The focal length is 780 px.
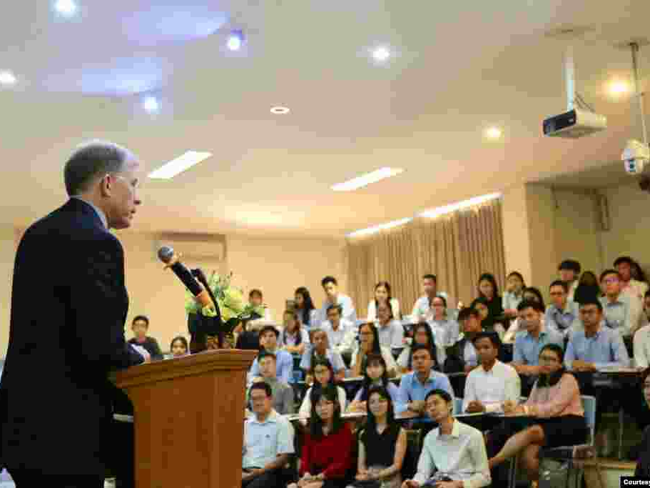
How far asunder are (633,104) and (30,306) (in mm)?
6447

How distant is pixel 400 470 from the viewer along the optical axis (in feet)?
16.9

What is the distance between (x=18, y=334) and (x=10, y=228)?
10.6 m

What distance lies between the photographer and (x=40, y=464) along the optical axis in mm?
1348

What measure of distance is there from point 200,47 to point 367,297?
8562 millimetres

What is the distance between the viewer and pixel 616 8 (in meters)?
4.87

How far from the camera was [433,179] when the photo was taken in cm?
951

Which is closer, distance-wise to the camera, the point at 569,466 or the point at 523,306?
the point at 569,466

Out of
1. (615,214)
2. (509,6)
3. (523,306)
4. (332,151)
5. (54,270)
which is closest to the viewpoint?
(54,270)

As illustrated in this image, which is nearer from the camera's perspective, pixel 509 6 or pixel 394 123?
pixel 509 6

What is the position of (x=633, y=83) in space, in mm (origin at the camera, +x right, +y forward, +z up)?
(2468, 6297, 1277)

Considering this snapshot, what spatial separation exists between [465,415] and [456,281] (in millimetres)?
6228

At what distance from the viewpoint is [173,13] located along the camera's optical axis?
465 cm

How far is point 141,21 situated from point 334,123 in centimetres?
257

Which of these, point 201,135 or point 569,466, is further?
point 201,135

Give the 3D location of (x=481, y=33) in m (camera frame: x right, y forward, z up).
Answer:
(1.03, 5.13, 1.38)

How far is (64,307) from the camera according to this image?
4.63ft

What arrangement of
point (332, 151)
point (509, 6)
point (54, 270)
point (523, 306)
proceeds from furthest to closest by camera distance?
point (332, 151)
point (523, 306)
point (509, 6)
point (54, 270)

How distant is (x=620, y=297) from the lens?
280 inches

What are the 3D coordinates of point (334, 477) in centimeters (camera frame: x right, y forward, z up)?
(6, 523, -156)

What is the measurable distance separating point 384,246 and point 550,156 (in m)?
4.52

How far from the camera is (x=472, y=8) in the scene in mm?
4787

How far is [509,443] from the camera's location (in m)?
5.03
